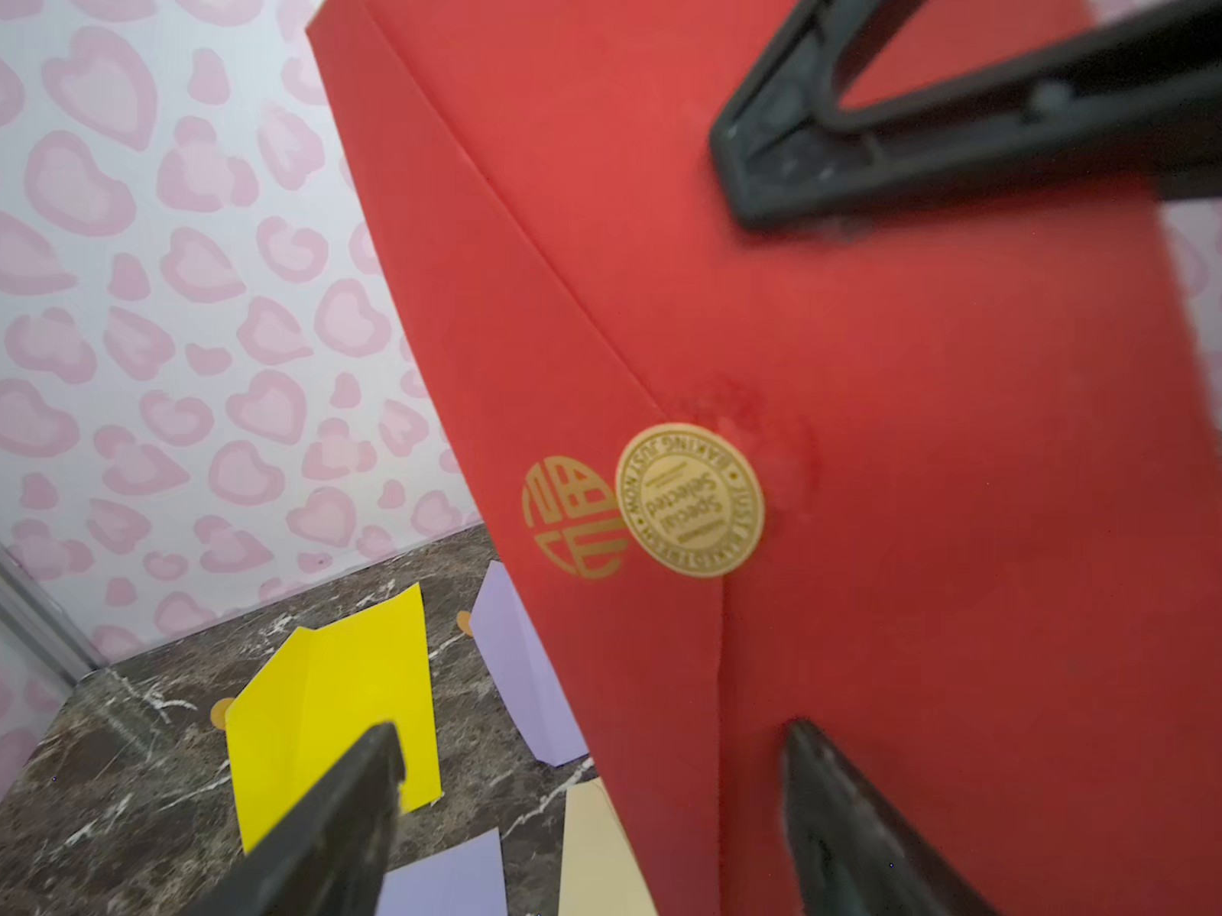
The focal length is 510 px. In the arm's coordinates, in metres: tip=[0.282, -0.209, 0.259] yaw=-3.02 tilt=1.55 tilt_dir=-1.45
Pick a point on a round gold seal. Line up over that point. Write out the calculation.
Round gold seal: pixel (676, 450)
Spot straight below the gripper: below the image
Offset right in the image ≈ 0.023 m
Offset up in the image ≈ 0.011 m
Image right, in the arm's axes = (cos(yaw), sin(yaw)) = (cos(-3.02), sin(-3.02)) = (-0.993, -0.121)
Image up, in the arm's axes = (-sin(yaw), cos(yaw)) = (0.121, -0.993)
Move = offset right · image right + offset up · image up = 0.023 · (-0.993, -0.121) + 0.011 · (0.121, -0.993) = (-0.022, -0.014) m
Target = tip + move = (0.282, -0.209) + (-0.022, -0.014) = (0.260, -0.223) m
Length of the move = √((-0.022)² + (-0.014)²) = 0.026 m
Lined up already (within 0.02 m)? 0.026 ≥ 0.02, so no
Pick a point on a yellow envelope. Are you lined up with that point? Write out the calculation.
Yellow envelope: pixel (345, 676)
Spot straight below the gripper: below the image
Offset right in the image ≈ -0.255 m
Offset up in the image ≈ 0.255 m
Image right, in the arm's axes = (cos(yaw), sin(yaw)) = (cos(-3.02), sin(-3.02)) = (-0.993, -0.121)
Image up, in the arm's axes = (-sin(yaw), cos(yaw)) = (0.121, -0.993)
Move = offset right · image right + offset up · image up = -0.255 · (-0.993, -0.121) + 0.255 · (0.121, -0.993) = (0.284, -0.222) m
Target = tip + move = (0.282, -0.209) + (0.284, -0.222) = (0.566, -0.431) m
Length of the move = √(0.284² + (-0.222)²) = 0.360 m
Lined up (within 0.02 m)? 0.360 ≥ 0.02, so no
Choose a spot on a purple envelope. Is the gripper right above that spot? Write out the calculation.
Purple envelope: pixel (508, 641)
Spot straight below the gripper: below the image
Offset right in the image ≈ -0.102 m
Offset up in the image ≈ 0.251 m
Image right, in the arm's axes = (cos(yaw), sin(yaw)) = (cos(-3.02), sin(-3.02)) = (-0.993, -0.121)
Image up, in the arm's axes = (-sin(yaw), cos(yaw)) = (0.121, -0.993)
Move = offset right · image right + offset up · image up = -0.102 · (-0.993, -0.121) + 0.251 · (0.121, -0.993) = (0.132, -0.237) m
Target = tip + move = (0.282, -0.209) + (0.132, -0.237) = (0.414, -0.446) m
Length of the move = √(0.132² + (-0.237)²) = 0.271 m
Lined up (within 0.02 m)? 0.271 ≥ 0.02, so no
